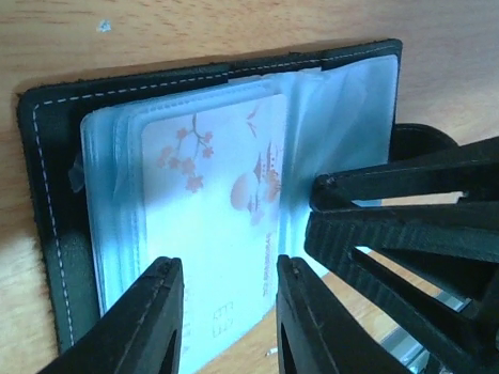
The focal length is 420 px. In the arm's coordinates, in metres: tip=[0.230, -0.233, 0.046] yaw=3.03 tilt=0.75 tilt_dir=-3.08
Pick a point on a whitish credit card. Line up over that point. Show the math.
Whitish credit card: at (209, 188)
Spot straight below the gripper: (165, 231)
Offset right in the image ≈ 0.015 m
Offset up in the image ≈ 0.008 m
Image right, in the arm's axes = (cos(yaw), sin(yaw)) = (cos(3.03), sin(3.03)) = (-0.994, 0.111)
Image up, in the arm's axes = (-sin(yaw), cos(yaw)) = (-0.111, -0.994)
Move = offset right · image right + offset up · image up = 0.015 · (-0.994, 0.111) + 0.008 · (-0.111, -0.994) = (-0.016, -0.006) m
Goal = tip + move = (0.230, -0.233) + (-0.016, -0.006) = (0.214, -0.239) m
Distance to move = √((-0.016)² + (-0.006)²) = 0.017 m
Lined up before moving (within 0.02 m)? 0.017 < 0.02, so yes
